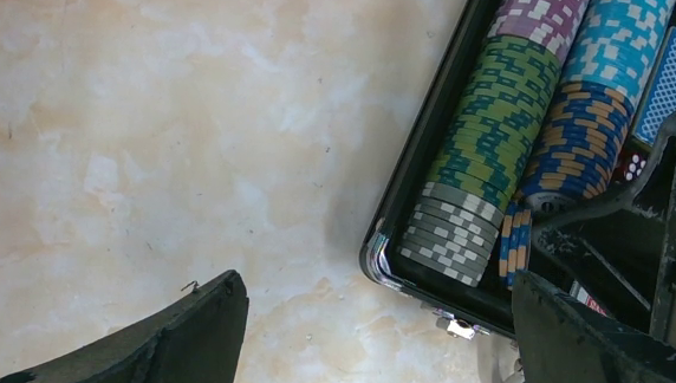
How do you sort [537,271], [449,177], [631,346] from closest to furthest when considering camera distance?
[631,346] → [449,177] → [537,271]

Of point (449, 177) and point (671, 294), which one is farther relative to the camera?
point (449, 177)

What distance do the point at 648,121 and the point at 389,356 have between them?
7.01 inches

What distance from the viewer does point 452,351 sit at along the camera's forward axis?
9.94 inches

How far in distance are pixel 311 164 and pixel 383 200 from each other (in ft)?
0.132

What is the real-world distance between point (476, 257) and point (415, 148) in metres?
0.055

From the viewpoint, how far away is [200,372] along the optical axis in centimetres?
11.0

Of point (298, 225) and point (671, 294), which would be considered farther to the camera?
point (298, 225)

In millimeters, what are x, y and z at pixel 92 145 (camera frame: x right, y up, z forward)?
(-108, 20, 236)

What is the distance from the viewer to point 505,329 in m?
0.221

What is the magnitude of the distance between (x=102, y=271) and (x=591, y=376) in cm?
20.7

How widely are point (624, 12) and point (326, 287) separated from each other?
0.193 m

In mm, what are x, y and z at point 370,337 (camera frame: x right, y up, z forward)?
(16, -72, 247)

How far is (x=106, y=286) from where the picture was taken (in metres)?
0.231

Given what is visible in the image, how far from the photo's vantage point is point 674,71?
0.255 m

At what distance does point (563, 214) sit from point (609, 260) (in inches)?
1.17

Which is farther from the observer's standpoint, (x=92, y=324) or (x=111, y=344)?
(x=92, y=324)

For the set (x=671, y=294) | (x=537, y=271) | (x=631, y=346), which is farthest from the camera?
(x=537, y=271)

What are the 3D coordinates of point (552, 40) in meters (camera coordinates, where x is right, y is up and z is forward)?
(0.096, 0.067, 0.224)

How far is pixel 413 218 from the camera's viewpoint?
222 mm

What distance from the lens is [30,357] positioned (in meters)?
0.224

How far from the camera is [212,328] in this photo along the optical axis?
119 mm

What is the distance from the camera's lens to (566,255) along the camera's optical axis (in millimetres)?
223
